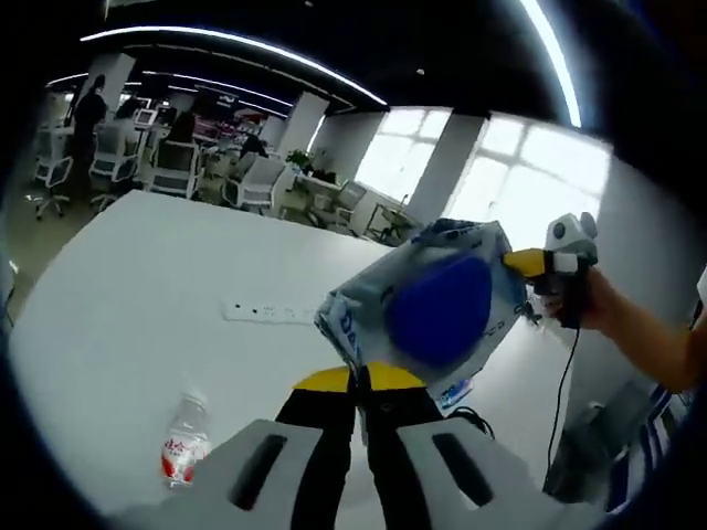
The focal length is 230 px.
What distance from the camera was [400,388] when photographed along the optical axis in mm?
87

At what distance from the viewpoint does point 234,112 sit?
2273 millimetres

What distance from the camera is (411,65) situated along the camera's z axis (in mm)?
2626

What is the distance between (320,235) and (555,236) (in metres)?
0.846

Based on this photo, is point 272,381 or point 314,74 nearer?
point 272,381

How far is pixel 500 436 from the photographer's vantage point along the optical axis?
29.9cm

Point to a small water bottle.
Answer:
(183, 442)

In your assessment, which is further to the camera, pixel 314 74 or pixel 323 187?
pixel 314 74

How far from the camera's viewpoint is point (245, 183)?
6.666ft

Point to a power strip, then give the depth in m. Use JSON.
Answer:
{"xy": [271, 313], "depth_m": 0.412}

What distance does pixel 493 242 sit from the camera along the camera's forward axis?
0.202 metres

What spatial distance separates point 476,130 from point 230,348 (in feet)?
10.898

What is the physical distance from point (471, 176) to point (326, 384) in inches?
120.67

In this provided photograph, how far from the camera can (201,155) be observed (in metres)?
1.664

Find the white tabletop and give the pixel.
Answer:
(144, 287)

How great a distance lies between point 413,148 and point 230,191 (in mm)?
2830

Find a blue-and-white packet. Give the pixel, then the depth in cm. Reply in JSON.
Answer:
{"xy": [425, 309], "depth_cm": 16.1}

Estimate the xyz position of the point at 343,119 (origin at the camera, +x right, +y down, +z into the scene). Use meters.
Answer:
(-0.465, -3.847, 5.414)

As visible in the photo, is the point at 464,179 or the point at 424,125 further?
the point at 424,125

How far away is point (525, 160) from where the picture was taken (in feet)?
6.420

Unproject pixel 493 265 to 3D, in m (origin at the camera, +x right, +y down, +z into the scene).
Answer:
(0.129, 0.003, 0.200)
